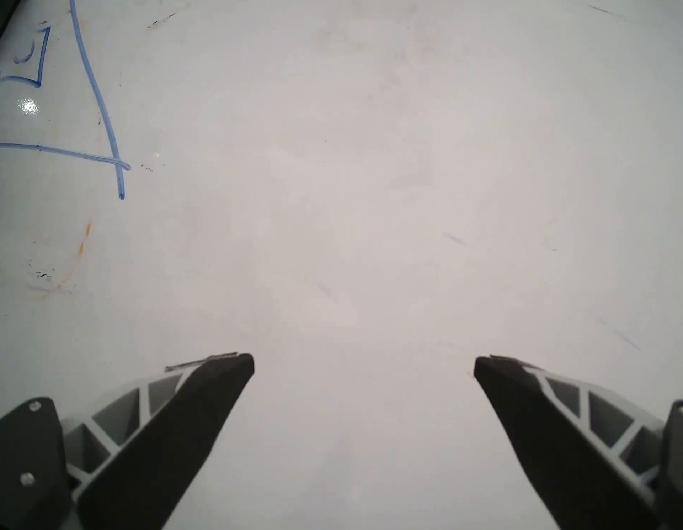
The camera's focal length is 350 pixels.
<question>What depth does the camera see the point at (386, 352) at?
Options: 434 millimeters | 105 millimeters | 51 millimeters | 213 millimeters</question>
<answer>213 millimeters</answer>
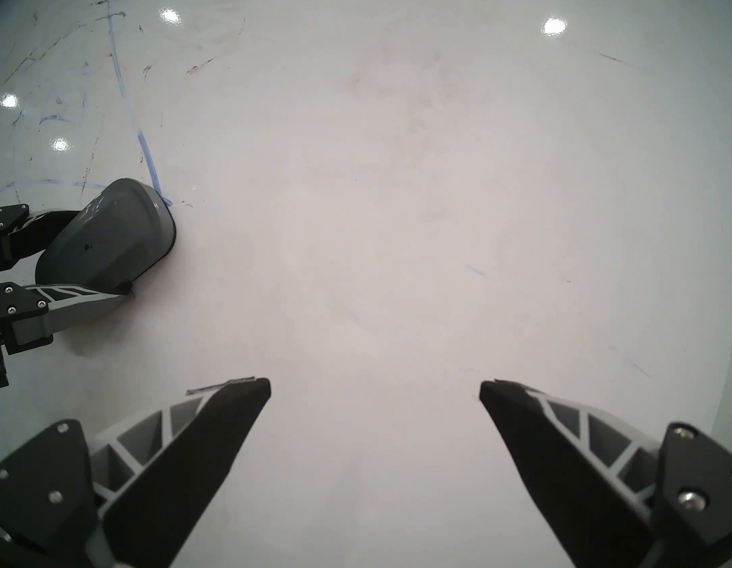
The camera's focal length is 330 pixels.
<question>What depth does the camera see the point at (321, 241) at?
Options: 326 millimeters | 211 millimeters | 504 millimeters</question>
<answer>211 millimeters</answer>
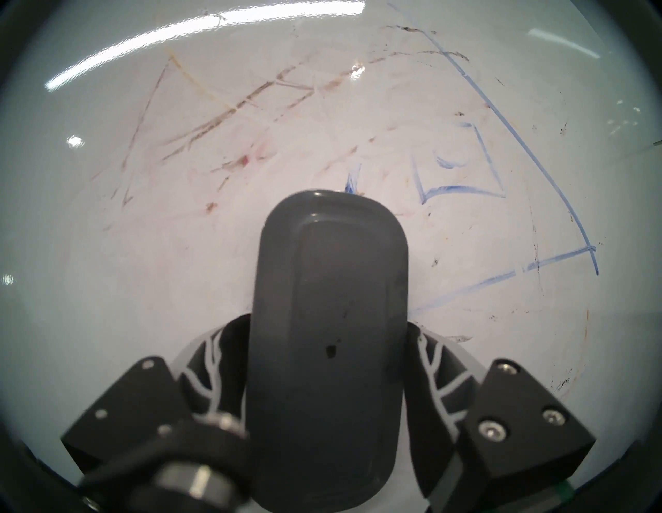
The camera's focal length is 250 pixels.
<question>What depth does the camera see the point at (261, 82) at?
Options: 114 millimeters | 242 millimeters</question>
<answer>114 millimeters</answer>
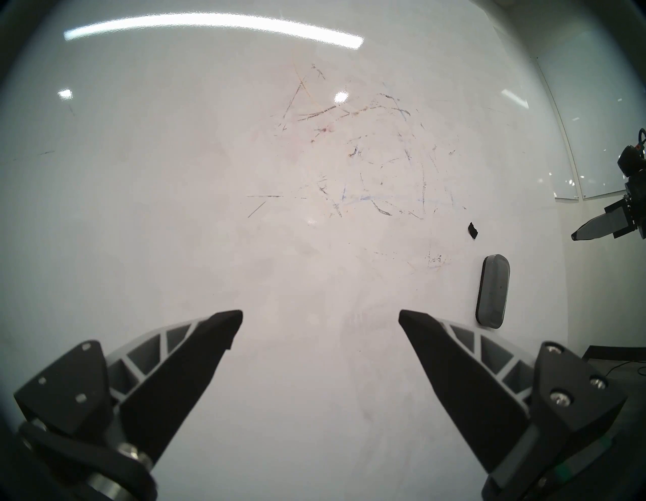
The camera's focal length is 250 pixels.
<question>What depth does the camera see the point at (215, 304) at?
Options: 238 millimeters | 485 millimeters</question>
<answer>238 millimeters</answer>
